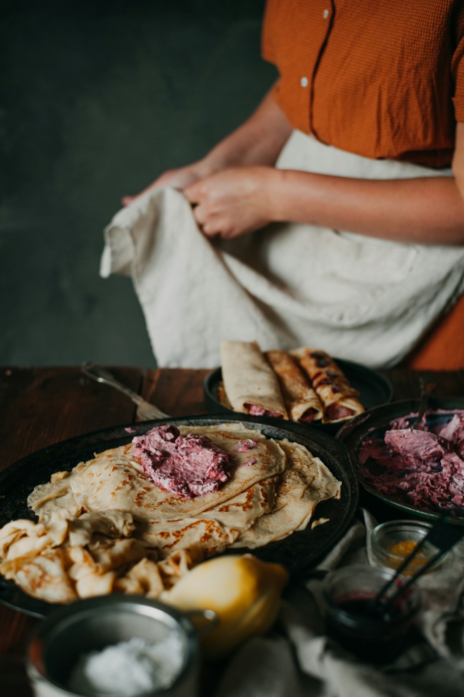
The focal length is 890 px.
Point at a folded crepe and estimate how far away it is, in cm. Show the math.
Location: (250, 380)
Opposite edges: (226, 341), (282, 418)
Size in pixels = sqrt((282 - 226)^2 + (418 - 341)^2) = 95 px
Real size ≈ 11.5 cm
Distance = focal length * real size / size in pixels = 890 * 11.5 / 95 = 107.7 cm
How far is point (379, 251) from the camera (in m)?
1.287
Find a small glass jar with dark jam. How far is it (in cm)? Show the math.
Location: (367, 616)
Opposite edges: (330, 572), (402, 650)
Size in pixels = sqrt((402 - 330)^2 + (650 - 572)^2) = 106 px
Real size ≈ 8.4 cm
Distance = focal length * real size / size in pixels = 890 * 8.4 / 106 = 70.5 cm
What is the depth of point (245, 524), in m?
0.815
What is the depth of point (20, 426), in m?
1.042
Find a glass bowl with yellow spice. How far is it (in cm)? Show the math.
Location: (403, 545)
Opposite edges: (370, 536), (446, 556)
Size in pixels = sqrt((446 - 370)^2 + (556 - 536)^2) = 79 px
Real size ≈ 6.9 cm
Distance = focal length * real size / size in pixels = 890 * 6.9 / 79 = 77.7 cm
